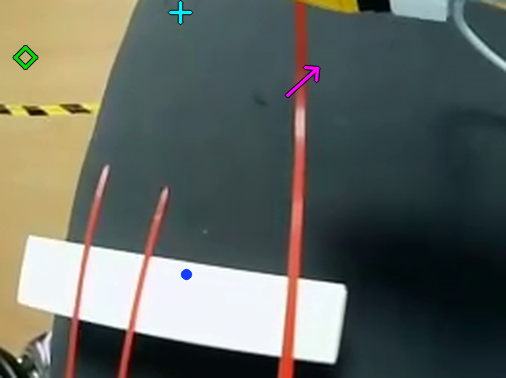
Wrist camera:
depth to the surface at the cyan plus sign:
52.7cm
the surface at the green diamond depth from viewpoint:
149.4cm
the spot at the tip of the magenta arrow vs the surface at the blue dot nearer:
the surface at the blue dot
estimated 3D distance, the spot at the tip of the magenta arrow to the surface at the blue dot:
31.0cm
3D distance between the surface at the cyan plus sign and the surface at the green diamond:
134.1cm
